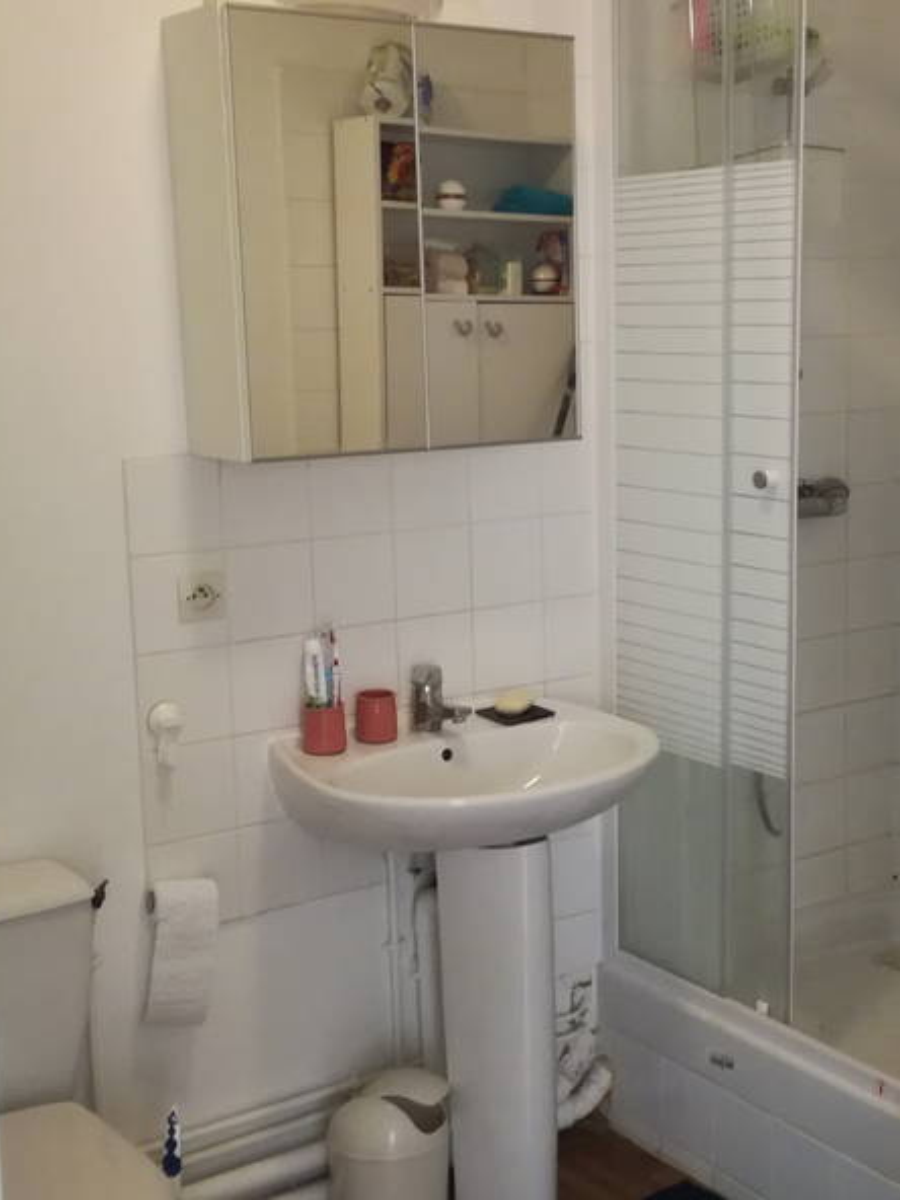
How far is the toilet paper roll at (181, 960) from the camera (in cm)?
257.7
